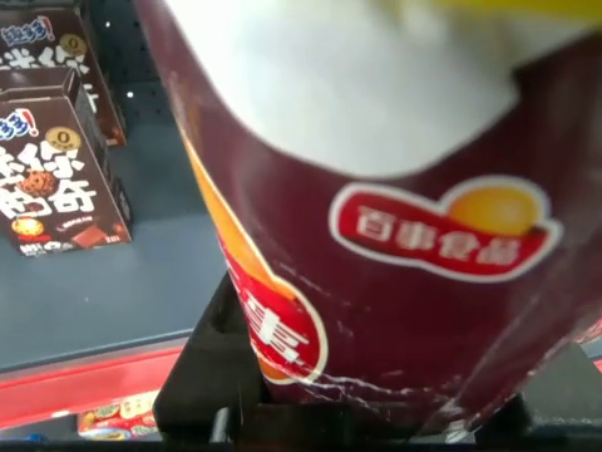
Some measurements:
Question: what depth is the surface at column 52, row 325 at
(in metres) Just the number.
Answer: 0.333

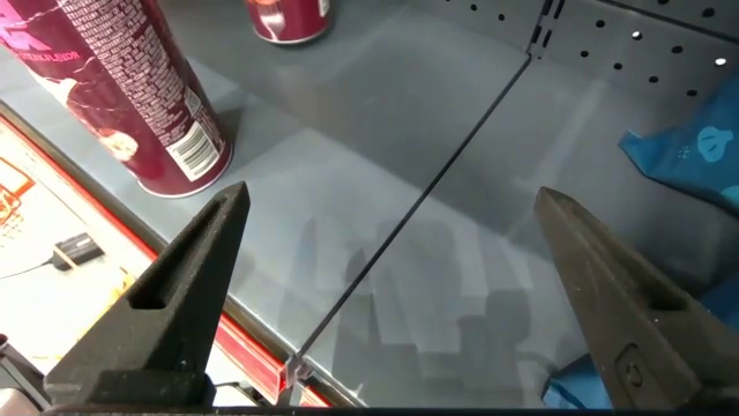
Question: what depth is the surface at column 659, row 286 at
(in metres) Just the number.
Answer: 0.084

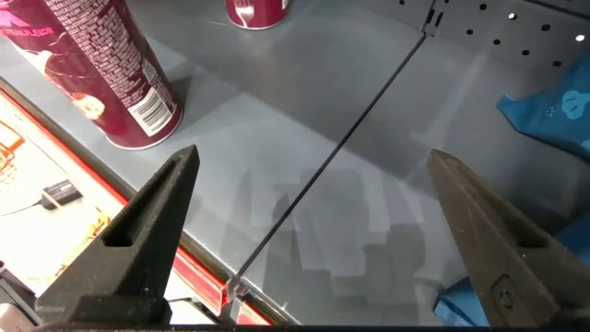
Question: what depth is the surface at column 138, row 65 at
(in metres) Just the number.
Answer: 0.202

